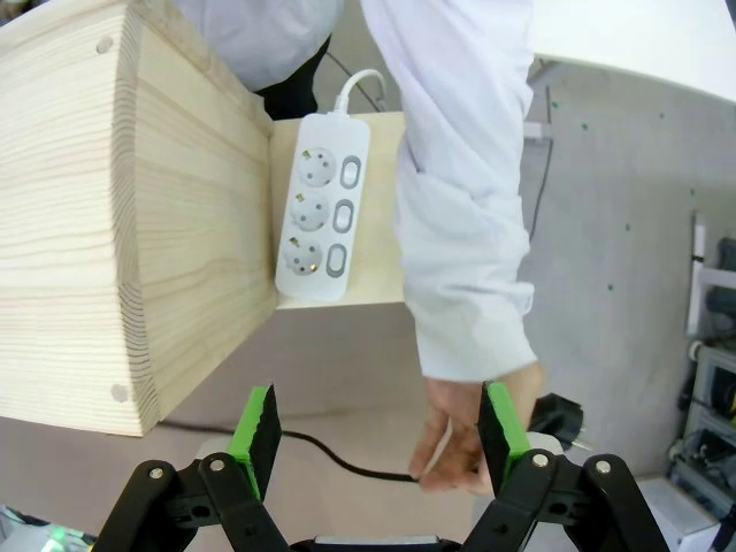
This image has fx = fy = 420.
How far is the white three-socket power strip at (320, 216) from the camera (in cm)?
40.0
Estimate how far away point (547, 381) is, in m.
1.450
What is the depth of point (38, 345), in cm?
13.6
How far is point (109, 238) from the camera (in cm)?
13.4
